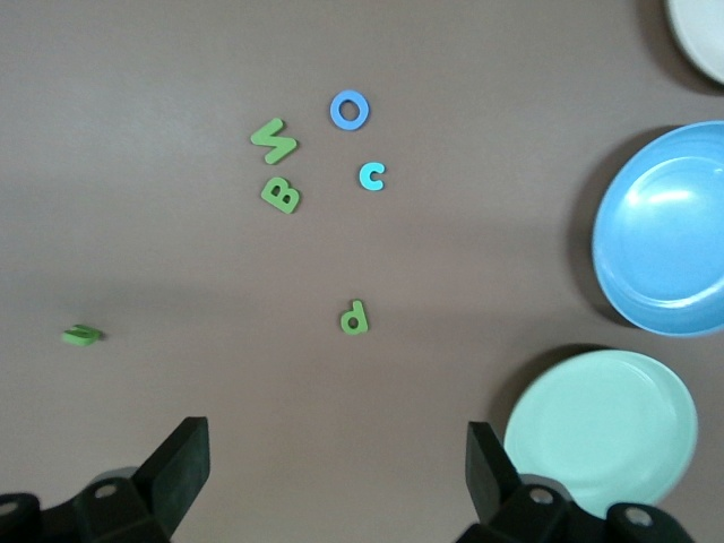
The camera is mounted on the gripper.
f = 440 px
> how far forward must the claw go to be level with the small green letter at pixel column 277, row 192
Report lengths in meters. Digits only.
0.254
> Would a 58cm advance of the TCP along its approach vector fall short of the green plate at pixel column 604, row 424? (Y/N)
N
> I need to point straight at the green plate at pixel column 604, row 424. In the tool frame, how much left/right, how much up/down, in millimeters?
270 right / 126 down
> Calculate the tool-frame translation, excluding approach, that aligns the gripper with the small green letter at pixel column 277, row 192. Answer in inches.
2.8 left / 4.6 up
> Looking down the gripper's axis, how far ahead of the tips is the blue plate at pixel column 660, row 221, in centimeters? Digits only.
26.8
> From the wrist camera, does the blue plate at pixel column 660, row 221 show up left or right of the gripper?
right
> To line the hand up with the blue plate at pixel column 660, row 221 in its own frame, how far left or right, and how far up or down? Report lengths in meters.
0.296 right / 0.093 up
